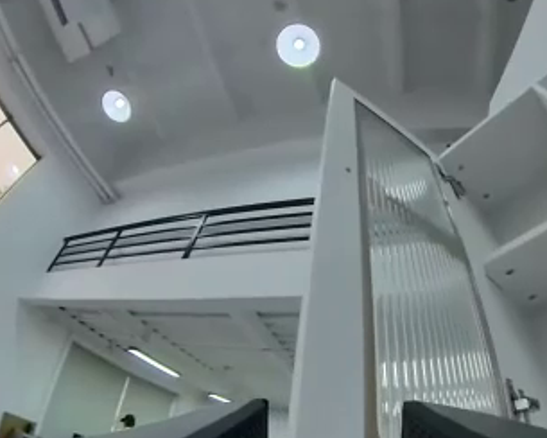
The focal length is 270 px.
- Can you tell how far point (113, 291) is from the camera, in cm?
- Around 260.3 cm.
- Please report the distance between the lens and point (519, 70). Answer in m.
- 1.296 m or so.
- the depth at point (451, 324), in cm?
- Estimated at 21.9 cm.
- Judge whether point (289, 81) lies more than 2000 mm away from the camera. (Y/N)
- Y
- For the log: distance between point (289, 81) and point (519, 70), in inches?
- That's roughly 122.9 in.
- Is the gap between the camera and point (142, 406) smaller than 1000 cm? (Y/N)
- Y
